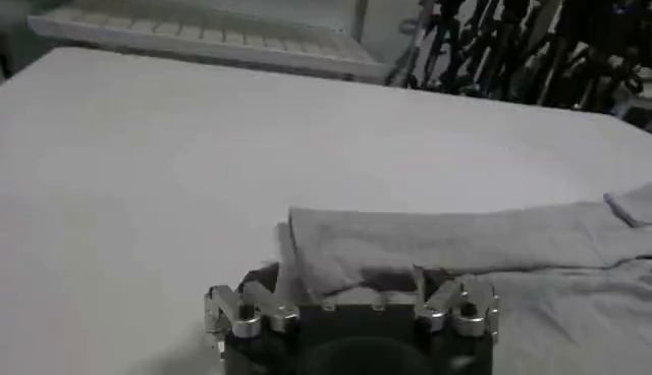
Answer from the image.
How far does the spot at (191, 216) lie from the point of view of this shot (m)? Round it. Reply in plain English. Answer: Measured from the camera, the spot at (191, 216) is 0.27 m away.
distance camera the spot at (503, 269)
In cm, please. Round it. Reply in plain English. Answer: The spot at (503, 269) appears at a camera distance of 29 cm.
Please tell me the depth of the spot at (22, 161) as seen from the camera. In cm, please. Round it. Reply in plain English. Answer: From the lens, the spot at (22, 161) is about 29 cm away.
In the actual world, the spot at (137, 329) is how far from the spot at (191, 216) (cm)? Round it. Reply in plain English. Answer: Straight-line distance, the spot at (137, 329) to the spot at (191, 216): 10 cm.
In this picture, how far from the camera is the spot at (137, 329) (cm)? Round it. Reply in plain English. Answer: From the viewpoint of this photo, the spot at (137, 329) is 19 cm away.
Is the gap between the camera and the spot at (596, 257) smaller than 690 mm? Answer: Yes
